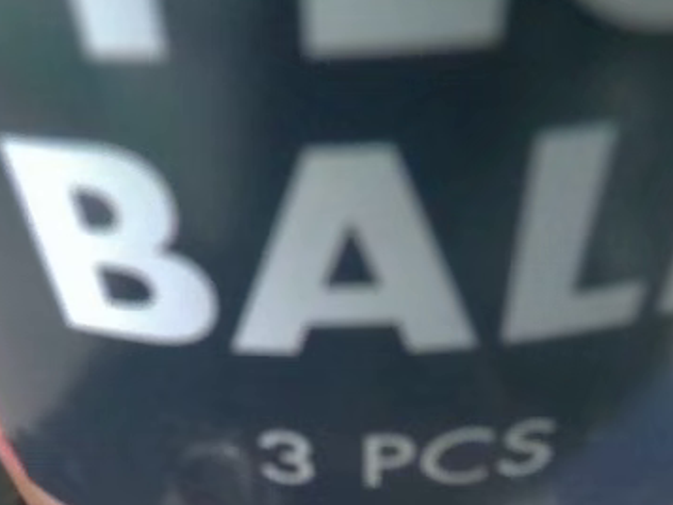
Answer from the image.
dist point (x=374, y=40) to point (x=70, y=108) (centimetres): 1.5
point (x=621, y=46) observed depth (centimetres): 3.7
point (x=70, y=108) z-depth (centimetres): 3.7
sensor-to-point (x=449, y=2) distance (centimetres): 3.5
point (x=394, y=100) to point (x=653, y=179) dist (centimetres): 1.5
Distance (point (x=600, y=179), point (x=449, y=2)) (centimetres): 1.2
